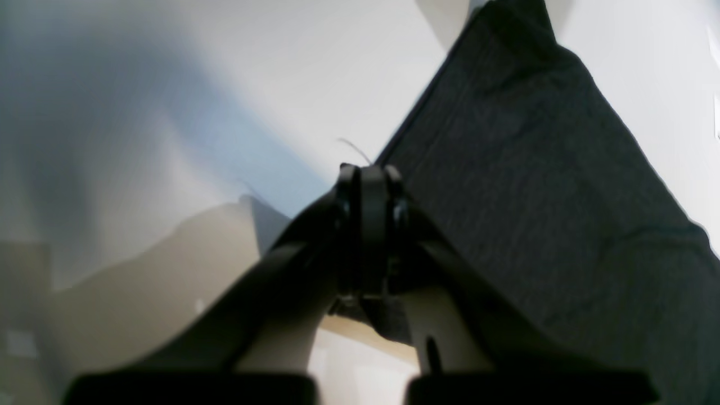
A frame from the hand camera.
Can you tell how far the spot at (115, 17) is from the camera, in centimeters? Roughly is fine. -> roughly 18 centimeters
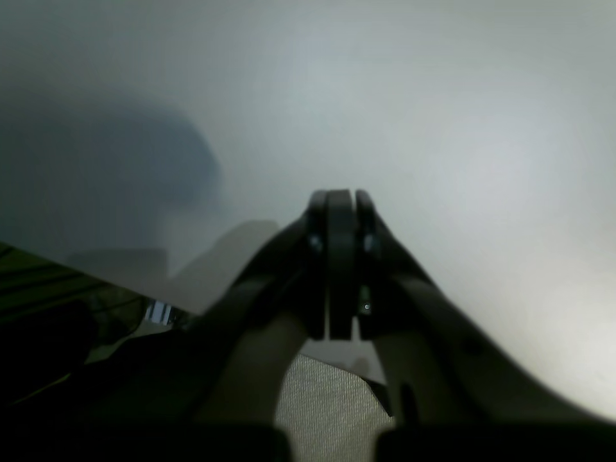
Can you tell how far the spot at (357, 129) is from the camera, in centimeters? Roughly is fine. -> roughly 18 centimeters
